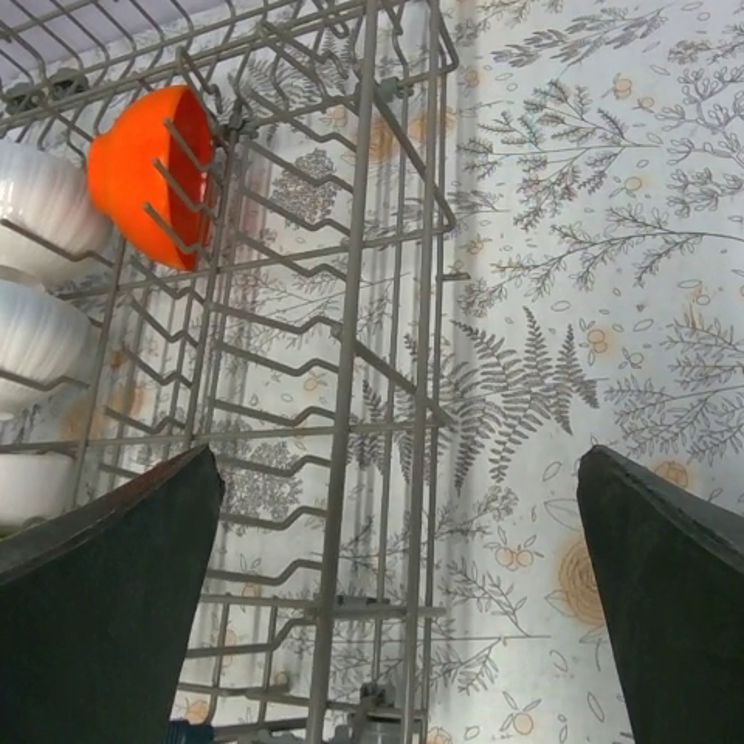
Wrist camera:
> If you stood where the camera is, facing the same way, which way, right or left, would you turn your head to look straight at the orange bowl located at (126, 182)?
left
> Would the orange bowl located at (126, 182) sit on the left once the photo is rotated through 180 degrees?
no
